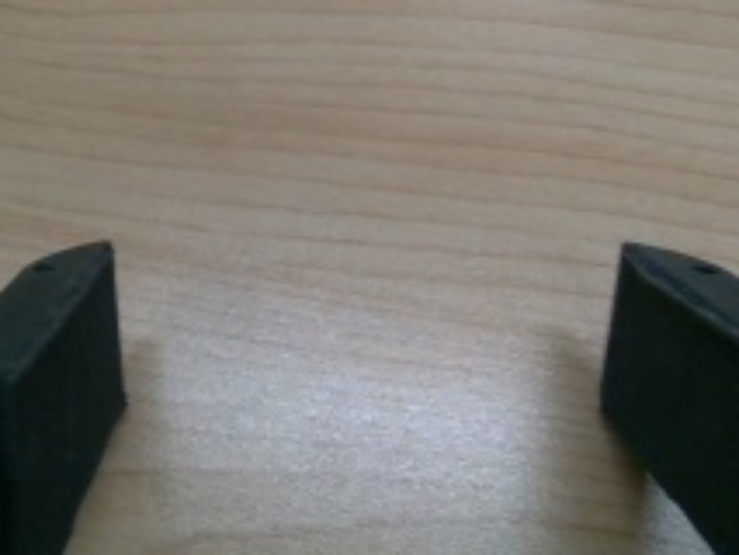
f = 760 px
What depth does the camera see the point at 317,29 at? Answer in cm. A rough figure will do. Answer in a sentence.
The depth is 14 cm.
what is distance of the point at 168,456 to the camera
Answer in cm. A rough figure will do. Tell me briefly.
Roughly 10 cm.
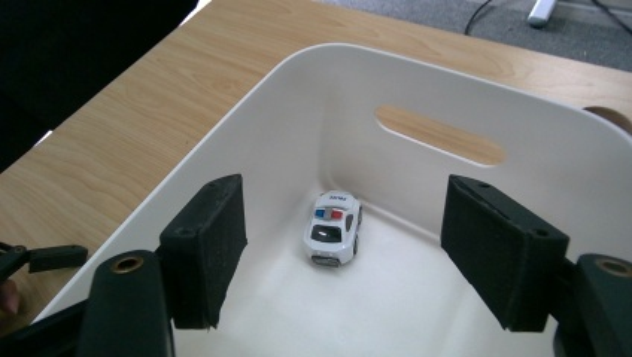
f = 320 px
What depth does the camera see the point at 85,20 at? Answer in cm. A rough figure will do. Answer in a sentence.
The depth is 95 cm.
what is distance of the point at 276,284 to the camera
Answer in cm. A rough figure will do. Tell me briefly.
Roughly 26 cm.
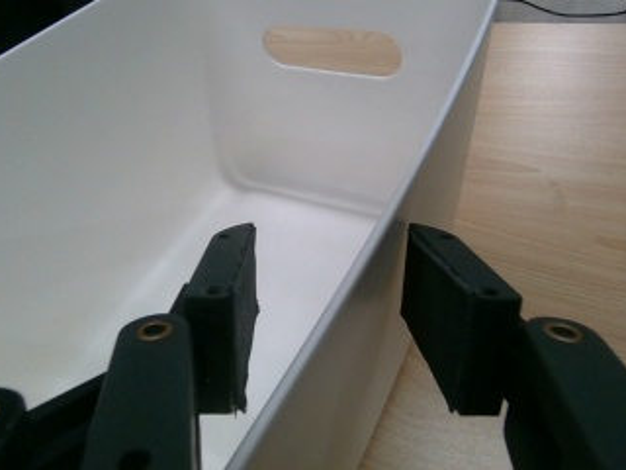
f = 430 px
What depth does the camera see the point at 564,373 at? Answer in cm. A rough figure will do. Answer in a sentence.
The depth is 6 cm.
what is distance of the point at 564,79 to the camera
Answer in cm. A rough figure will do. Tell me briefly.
Roughly 36 cm.
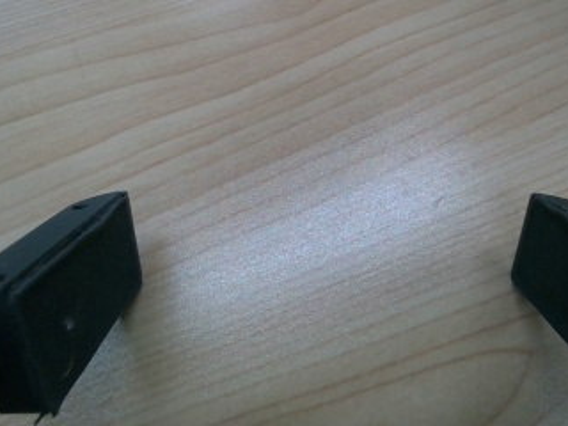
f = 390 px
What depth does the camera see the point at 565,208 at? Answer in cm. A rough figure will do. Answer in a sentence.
The depth is 7 cm.
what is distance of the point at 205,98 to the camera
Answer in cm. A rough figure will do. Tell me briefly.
Roughly 12 cm.
